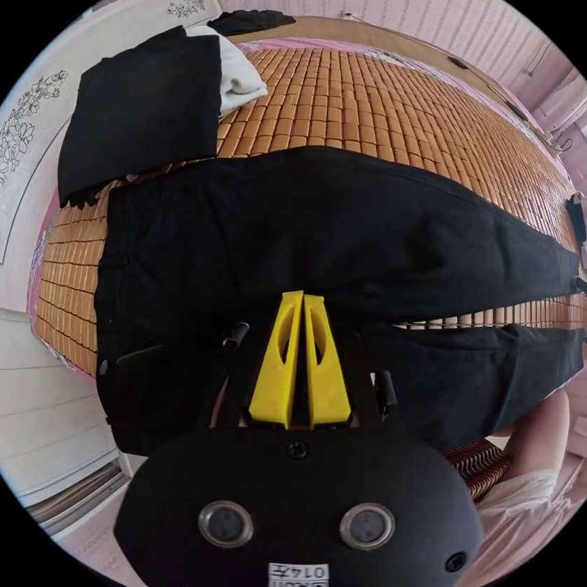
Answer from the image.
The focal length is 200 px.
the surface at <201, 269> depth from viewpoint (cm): 19.8
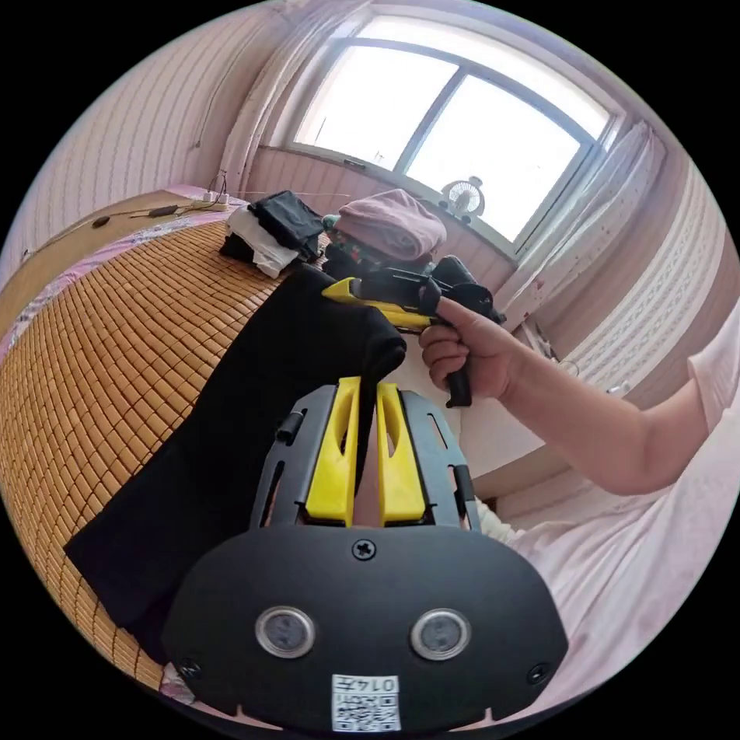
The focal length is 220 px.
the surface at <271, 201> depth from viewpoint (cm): 56.5
